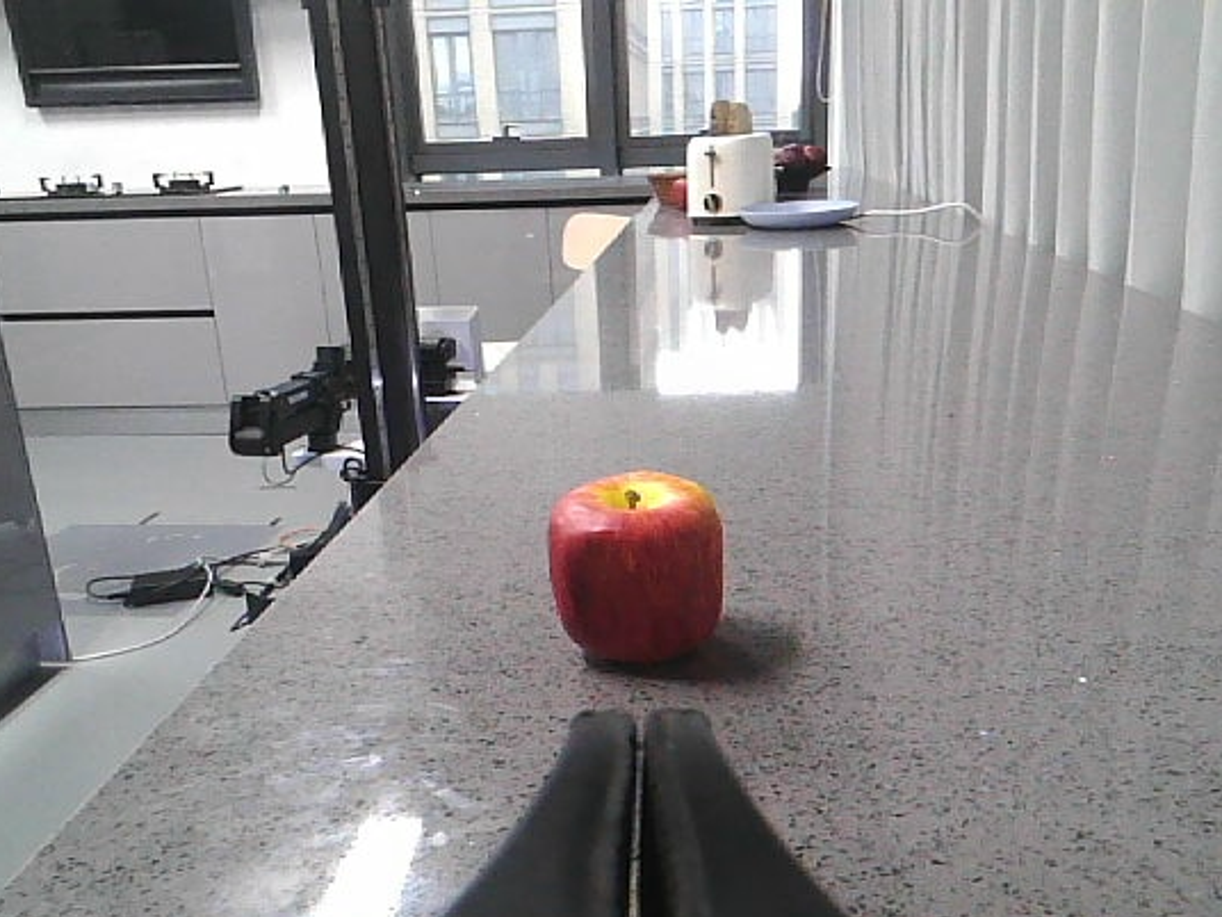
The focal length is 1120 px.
Prompt: Quick one: depth of the toaster @ (x=732, y=172) (meters)? No need to be exact. Digits only.
Response: 2.2

Prompt: Is the apple @ (x=634, y=566)'s width bigger than 0.03 m? Reply YES or NO.
Response: YES

